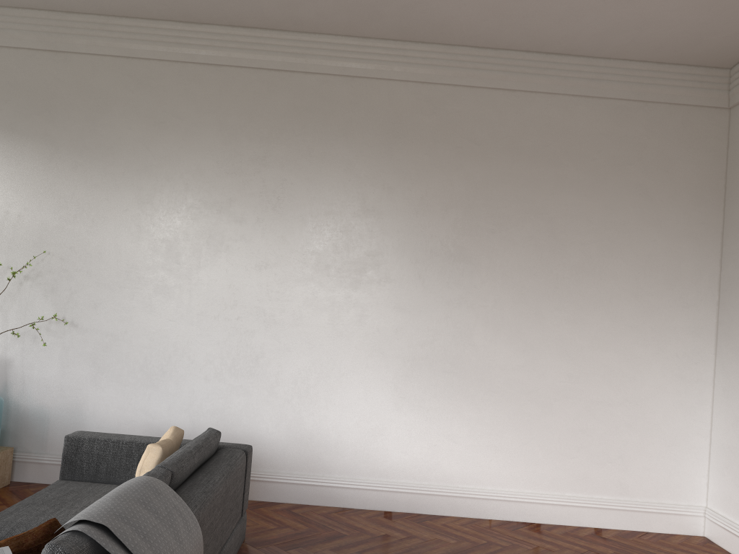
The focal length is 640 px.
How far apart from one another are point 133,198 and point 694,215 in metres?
4.81

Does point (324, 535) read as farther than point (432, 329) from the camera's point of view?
No

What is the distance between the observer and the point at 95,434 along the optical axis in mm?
4343

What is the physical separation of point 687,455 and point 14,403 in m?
5.69

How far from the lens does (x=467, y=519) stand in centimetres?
528

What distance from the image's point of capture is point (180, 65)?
5501 mm

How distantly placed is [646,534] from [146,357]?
4.41m

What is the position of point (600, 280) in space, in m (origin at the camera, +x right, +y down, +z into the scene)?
(1.97, -0.09, 5.46)

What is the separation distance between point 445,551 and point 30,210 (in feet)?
14.3

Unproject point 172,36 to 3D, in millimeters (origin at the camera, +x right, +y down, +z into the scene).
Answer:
(-1687, -2185, 5490)

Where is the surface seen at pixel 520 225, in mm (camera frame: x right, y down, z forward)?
(1294, -561, 5477)

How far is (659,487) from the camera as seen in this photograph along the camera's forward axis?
540 cm

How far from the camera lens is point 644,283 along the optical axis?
547 centimetres

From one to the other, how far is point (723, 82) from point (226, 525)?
5327 millimetres

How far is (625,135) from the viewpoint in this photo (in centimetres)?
552

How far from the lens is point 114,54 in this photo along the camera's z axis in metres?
5.48

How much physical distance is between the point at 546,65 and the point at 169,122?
3280mm

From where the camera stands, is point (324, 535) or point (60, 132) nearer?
point (324, 535)

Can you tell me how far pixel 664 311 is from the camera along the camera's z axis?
5462 millimetres

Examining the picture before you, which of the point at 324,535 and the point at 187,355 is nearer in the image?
the point at 324,535

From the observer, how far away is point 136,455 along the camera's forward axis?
4.27 m
